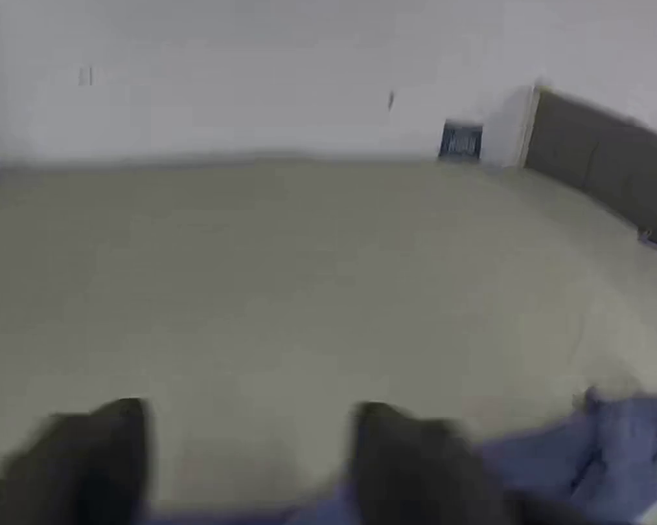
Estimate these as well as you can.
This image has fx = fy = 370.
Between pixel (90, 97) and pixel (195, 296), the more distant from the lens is pixel (90, 97).
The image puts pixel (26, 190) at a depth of 0.724 m.
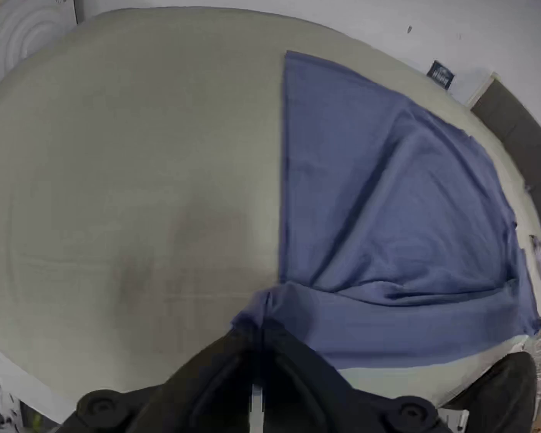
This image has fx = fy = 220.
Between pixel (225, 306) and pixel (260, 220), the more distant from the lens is pixel (260, 220).
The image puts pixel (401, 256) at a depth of 0.173 m.
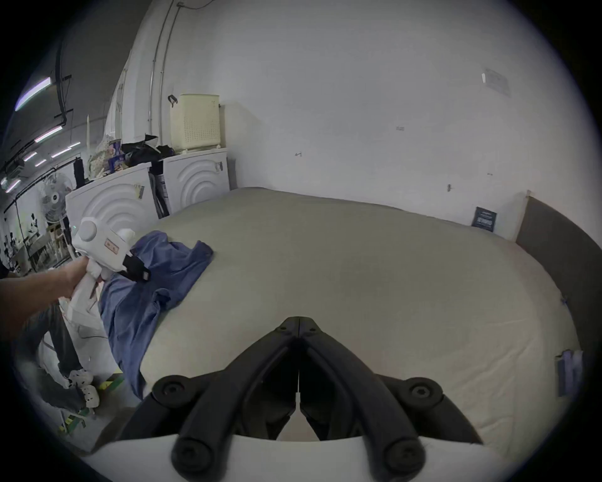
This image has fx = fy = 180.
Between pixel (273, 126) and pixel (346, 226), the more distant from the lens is pixel (273, 126).
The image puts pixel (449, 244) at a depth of 0.542 m.
